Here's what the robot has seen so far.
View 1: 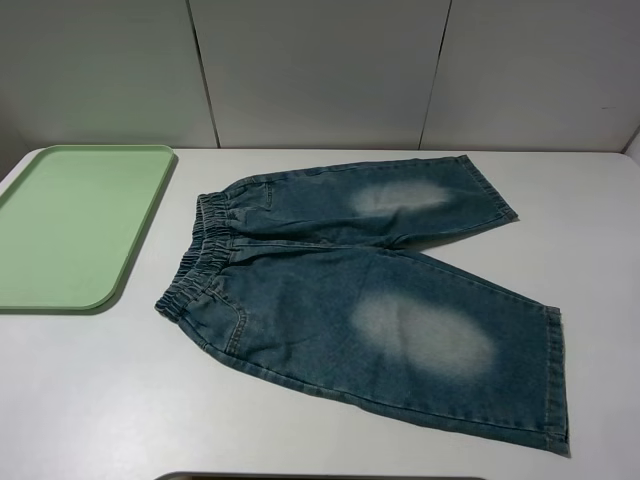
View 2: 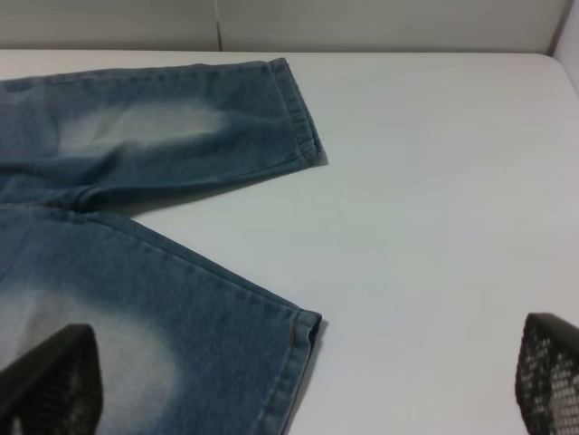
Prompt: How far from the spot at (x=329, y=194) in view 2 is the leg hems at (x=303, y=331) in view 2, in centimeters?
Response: approximately 15.1 centimeters

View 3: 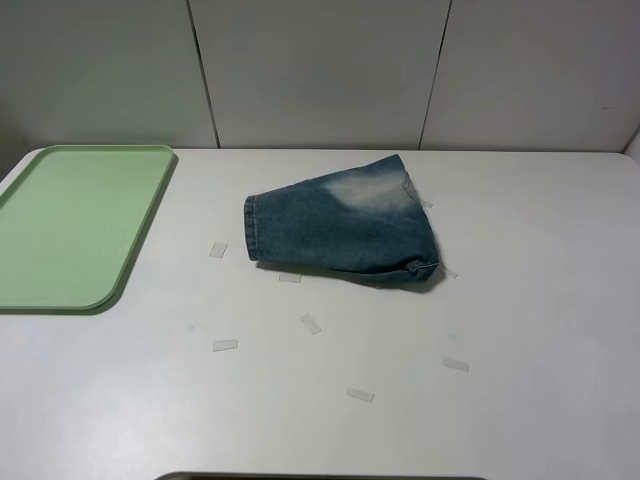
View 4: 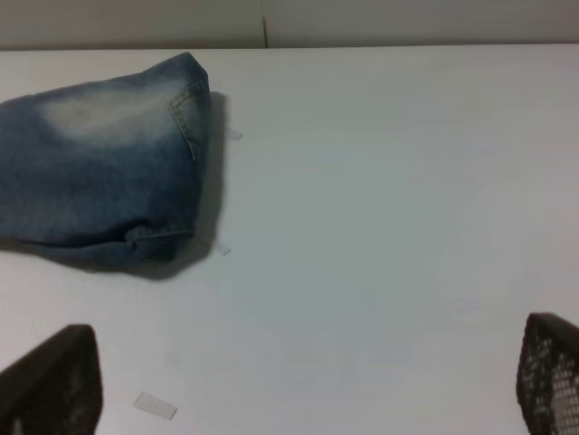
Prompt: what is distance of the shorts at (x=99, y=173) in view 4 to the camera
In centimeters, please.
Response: approximately 48.1 centimeters

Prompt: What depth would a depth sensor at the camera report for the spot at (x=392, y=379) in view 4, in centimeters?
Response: approximately 39.1 centimeters

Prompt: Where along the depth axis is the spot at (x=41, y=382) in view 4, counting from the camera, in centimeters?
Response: approximately 8.8 centimeters

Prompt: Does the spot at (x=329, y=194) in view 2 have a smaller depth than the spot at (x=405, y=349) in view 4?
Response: no

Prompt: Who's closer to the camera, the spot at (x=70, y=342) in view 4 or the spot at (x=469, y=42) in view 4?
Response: the spot at (x=70, y=342) in view 4

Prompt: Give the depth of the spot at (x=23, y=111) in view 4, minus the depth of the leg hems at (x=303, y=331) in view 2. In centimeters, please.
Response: 10.7 centimeters

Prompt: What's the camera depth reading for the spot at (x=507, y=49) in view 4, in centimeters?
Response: approximately 65.6 centimeters

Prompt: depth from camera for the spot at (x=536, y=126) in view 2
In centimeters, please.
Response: approximately 58.7 centimeters

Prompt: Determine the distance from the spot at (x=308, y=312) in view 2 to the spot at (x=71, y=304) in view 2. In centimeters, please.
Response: approximately 18.5 centimeters

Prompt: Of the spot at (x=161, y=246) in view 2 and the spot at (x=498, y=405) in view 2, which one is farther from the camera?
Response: the spot at (x=161, y=246) in view 2

